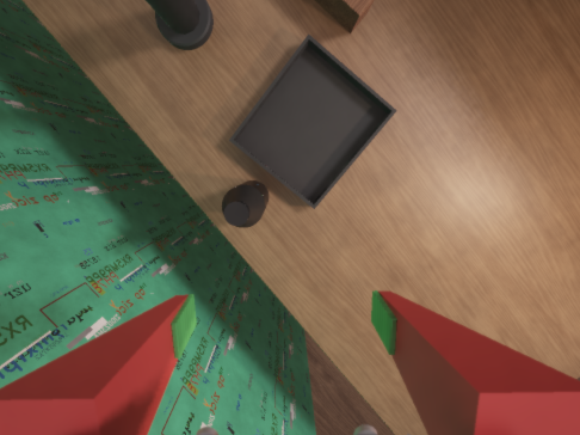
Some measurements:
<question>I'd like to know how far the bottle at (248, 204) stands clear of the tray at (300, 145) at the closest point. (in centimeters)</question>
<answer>2.4</answer>
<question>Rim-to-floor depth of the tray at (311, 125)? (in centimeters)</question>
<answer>2.4</answer>
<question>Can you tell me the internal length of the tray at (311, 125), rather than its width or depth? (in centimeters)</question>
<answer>19.6</answer>
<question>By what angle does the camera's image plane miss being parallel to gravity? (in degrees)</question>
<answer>79</answer>
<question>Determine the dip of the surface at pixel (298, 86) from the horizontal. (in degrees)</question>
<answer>0</answer>
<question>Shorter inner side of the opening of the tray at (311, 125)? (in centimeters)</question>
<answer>17.3</answer>
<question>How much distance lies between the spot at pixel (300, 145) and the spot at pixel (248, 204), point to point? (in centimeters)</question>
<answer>18.4</answer>
